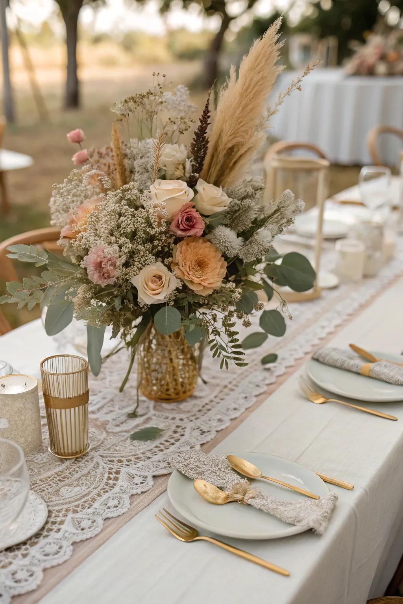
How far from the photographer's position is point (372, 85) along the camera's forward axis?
5.80 meters

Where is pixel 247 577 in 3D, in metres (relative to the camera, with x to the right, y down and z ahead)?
(0.05, 0.31, 0.65)

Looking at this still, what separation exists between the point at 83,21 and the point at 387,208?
679 cm

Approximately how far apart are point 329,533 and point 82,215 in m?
0.58

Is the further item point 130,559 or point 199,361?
point 199,361

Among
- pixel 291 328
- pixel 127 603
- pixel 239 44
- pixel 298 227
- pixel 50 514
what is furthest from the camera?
pixel 239 44

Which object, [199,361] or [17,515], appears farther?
[199,361]

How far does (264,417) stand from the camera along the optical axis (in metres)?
1.01

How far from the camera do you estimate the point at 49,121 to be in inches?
298

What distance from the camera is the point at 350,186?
18.6 ft

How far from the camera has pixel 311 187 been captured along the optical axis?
1498mm

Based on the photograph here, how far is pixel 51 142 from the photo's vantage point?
285 inches

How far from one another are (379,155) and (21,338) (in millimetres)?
5449

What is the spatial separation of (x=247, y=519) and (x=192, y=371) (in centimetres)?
37

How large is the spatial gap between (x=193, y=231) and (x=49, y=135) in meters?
7.10

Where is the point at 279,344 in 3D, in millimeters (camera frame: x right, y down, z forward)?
(173, 95, 1291)

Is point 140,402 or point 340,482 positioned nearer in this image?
point 340,482

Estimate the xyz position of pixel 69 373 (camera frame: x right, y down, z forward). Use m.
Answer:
(-0.18, 0.10, 0.80)

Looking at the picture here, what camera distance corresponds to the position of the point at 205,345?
3.48 ft

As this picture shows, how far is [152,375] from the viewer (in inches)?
40.7

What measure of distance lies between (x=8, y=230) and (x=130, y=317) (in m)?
4.08

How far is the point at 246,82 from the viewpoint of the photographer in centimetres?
84

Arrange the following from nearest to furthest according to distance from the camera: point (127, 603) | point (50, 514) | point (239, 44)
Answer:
point (127, 603)
point (50, 514)
point (239, 44)
